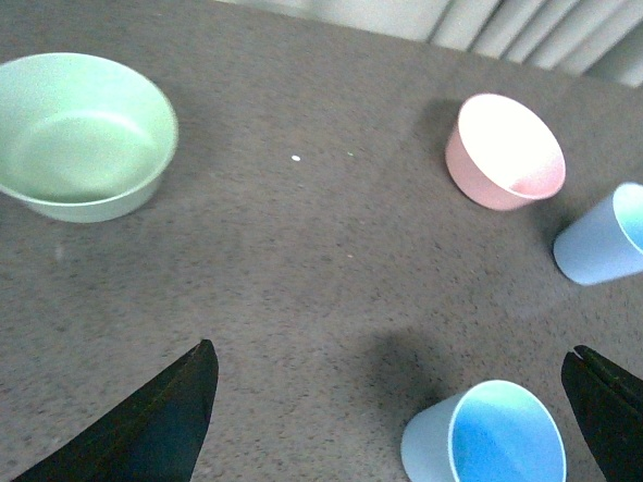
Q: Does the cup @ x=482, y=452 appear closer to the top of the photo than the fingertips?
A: No.
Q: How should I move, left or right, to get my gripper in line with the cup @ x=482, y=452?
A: Right, no doubt.
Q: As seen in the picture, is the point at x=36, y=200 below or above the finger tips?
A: In the picture, the point at x=36, y=200 is above the finger tips.
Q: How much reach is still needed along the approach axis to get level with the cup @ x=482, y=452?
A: Still 0.110 m.
